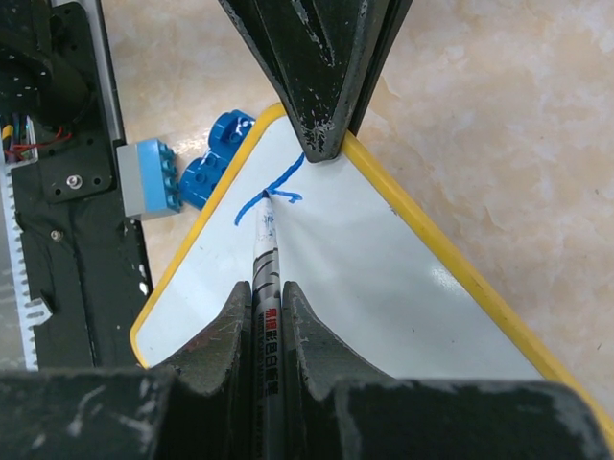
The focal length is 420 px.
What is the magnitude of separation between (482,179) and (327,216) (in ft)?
0.80

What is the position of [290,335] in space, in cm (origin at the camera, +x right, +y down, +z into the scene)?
(-0.4, 2.4, 9.6)

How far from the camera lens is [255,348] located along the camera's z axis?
3.37 inches

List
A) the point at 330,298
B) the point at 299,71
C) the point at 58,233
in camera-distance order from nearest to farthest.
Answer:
the point at 299,71 < the point at 330,298 < the point at 58,233

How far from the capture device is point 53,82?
320 mm

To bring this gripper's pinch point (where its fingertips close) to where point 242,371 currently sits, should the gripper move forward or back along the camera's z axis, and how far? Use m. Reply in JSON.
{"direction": "back", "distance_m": 0.076}

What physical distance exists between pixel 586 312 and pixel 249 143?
1.064 ft

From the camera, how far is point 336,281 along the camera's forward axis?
0.610 ft

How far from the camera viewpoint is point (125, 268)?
0.38 m

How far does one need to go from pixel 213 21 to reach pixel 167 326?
0.30m

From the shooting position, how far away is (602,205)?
36.3 cm

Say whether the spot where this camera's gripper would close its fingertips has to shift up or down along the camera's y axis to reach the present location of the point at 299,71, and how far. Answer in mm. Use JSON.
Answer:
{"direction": "up", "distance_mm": 76}

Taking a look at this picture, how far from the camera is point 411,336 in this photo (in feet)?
0.57

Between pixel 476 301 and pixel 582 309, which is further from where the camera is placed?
pixel 582 309

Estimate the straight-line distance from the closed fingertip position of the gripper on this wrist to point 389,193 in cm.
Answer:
5.6

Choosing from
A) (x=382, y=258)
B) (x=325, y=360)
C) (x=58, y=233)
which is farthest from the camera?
(x=58, y=233)

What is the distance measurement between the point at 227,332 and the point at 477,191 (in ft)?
1.07

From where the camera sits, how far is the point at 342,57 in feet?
0.44

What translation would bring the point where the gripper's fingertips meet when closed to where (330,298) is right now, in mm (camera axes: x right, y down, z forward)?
(23, 10, 43)

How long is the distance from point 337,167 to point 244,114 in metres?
0.23

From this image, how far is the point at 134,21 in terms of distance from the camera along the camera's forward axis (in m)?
0.41

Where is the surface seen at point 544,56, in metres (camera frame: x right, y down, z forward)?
(0.211, -0.155, 0.380)

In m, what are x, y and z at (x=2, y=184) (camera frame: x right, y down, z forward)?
(-0.300, -0.045, 0.388)

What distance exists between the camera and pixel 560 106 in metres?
0.37

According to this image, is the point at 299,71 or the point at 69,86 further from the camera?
the point at 69,86

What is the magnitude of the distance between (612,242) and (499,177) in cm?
10.6

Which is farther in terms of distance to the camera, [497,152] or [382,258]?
[497,152]
